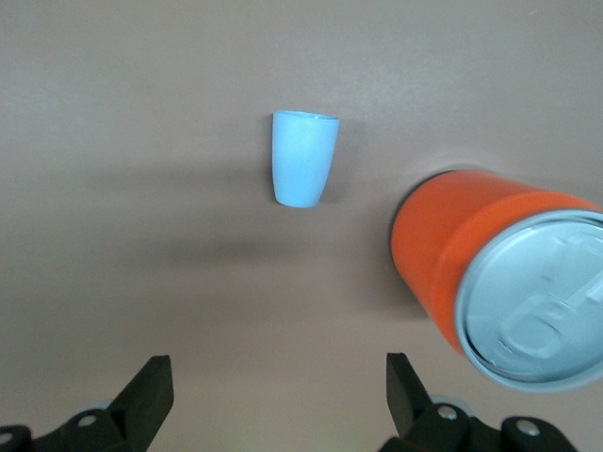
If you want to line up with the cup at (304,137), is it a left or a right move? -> That's right.
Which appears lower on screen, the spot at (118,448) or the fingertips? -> In the picture, the spot at (118,448) appears lower than the fingertips.
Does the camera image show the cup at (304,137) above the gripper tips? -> Yes.
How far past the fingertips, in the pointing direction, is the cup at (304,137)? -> Approx. 0.24 metres.
